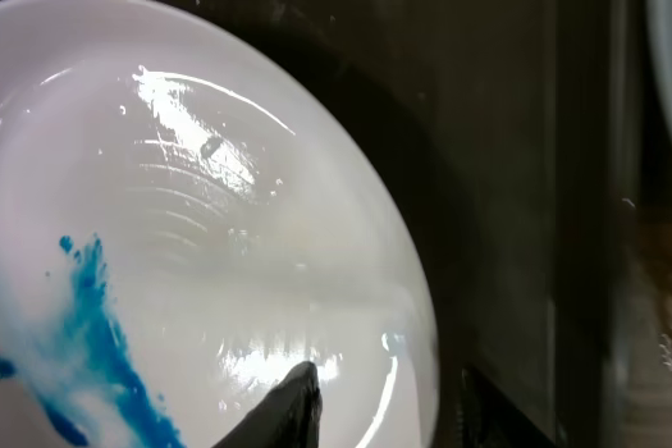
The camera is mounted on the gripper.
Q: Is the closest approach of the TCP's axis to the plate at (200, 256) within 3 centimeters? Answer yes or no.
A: no
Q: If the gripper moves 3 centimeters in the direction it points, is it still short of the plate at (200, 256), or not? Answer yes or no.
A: yes
